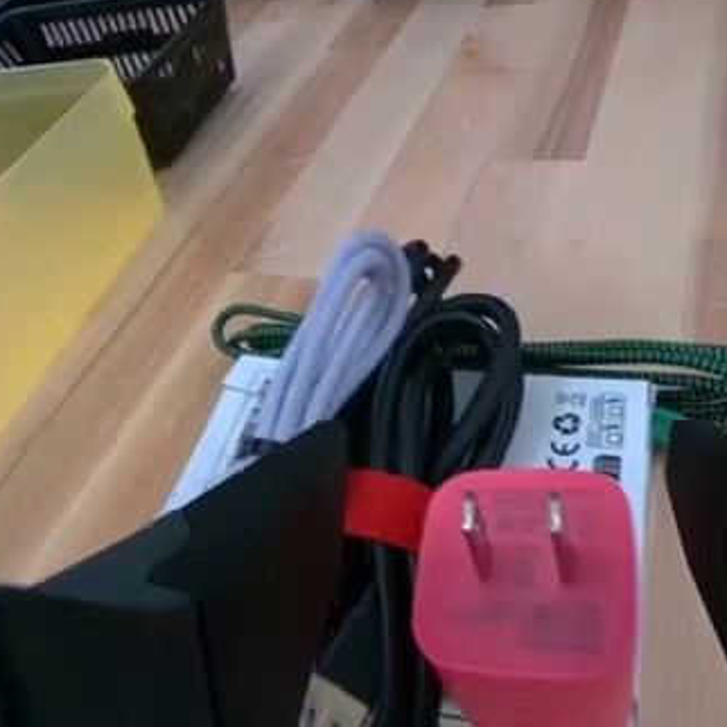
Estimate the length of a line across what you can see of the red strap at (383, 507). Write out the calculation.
Actual size: about 1.3 cm
Opposite edges: (375, 543), (392, 475)
Size in pixels = sqrt((392 - 375)^2 + (543 - 475)^2) = 70 px
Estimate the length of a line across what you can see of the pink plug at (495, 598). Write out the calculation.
Actual size: about 3.4 cm
Opposite edges: (414, 598), (637, 598)
Size in pixels = 637 - 414 = 223 px
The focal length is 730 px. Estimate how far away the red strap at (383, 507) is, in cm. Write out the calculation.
Depth = focal length * actual size / size in pixels = 730 * 1.3 / 70 = 13.6 cm
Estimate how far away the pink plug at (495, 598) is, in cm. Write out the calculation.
Depth = focal length * actual size / size in pixels = 730 * 3.4 / 223 = 11.1 cm
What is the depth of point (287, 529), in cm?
7.8
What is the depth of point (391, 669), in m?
0.13
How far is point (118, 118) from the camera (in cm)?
31.1
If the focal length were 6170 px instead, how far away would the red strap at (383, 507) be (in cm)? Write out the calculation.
Depth = focal length * actual size / size in pixels = 6170 * 1.3 / 70 = 114.6 cm
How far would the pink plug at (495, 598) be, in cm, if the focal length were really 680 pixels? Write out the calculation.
Depth = focal length * actual size / size in pixels = 680 * 3.4 / 223 = 10.4 cm
